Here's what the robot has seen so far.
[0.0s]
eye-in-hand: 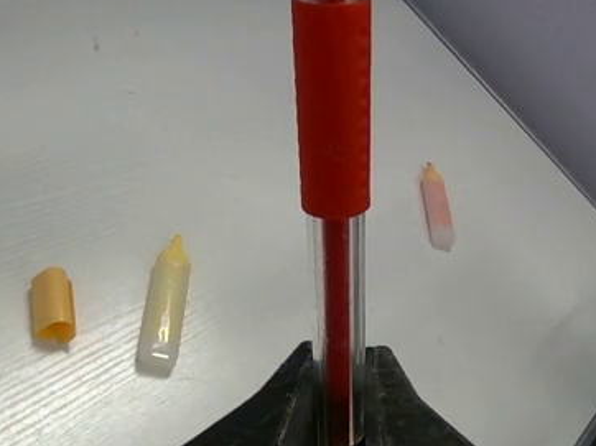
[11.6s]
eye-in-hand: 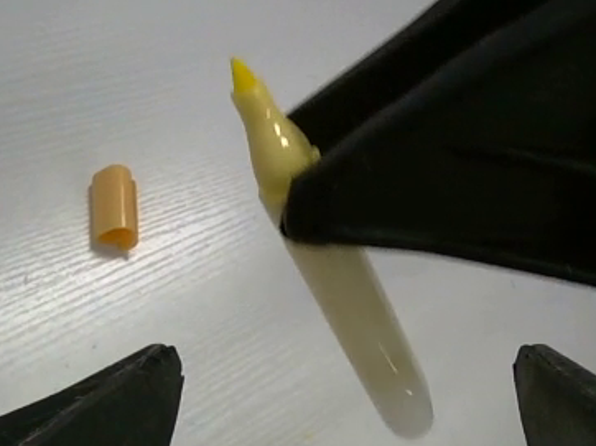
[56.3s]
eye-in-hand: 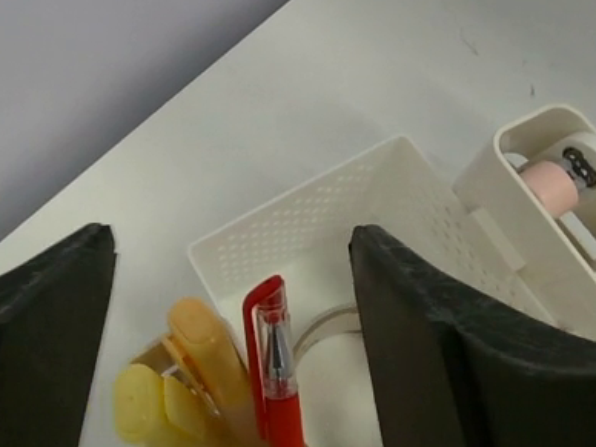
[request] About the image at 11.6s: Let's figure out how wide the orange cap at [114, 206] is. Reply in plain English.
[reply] Side to side, the width of the orange cap at [114, 206] is about 2.5 centimeters.
